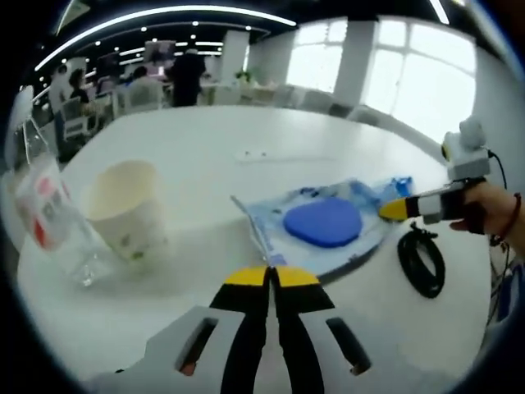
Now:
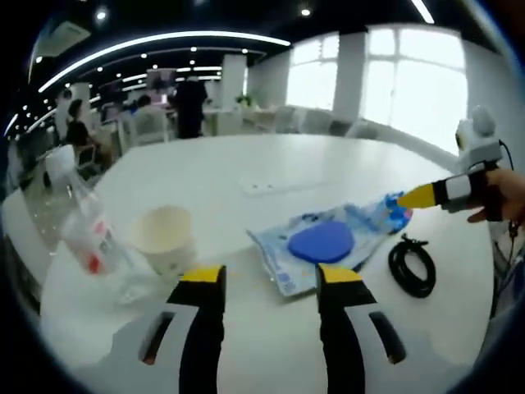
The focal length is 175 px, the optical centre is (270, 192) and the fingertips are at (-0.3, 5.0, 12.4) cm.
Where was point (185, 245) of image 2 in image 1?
[133, 209]
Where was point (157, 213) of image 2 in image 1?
[116, 168]
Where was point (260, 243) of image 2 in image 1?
[250, 215]
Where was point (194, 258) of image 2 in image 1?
[157, 228]
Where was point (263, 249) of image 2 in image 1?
[254, 222]
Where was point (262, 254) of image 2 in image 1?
[253, 228]
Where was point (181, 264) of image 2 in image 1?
[137, 237]
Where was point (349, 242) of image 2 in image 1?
[356, 224]
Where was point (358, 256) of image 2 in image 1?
[367, 241]
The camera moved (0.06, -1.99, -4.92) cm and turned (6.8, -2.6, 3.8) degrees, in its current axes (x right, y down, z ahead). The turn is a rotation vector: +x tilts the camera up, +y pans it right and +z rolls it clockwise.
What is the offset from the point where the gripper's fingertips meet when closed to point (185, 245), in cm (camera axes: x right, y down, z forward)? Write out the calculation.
In image 1: (133, 209)
Lens distortion: too large to triangulate
Depth by eye ≈ 13.5 cm
Right of the camera ≈ -7.4 cm
Down from the camera ≈ 4.7 cm
Offset = (right, down, depth) - fingertips = (-7.4, 4.7, 13.5) - (-0.3, 5.0, 12.4) = (-7.1, -0.3, 1.1) cm
Between the fingers? no
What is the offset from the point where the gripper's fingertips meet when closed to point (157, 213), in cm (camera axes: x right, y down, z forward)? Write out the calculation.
In image 1: (116, 168)
Lens distortion: too large to triangulate
Depth by eye ≈ 15.9 cm
Right of the camera ≈ -12.1 cm
Down from the camera ≈ 2.2 cm
Offset = (right, down, depth) - fingertips = (-12.1, 2.2, 15.9) - (-0.3, 5.0, 12.4) = (-11.8, -2.8, 3.5) cm
Between the fingers? no
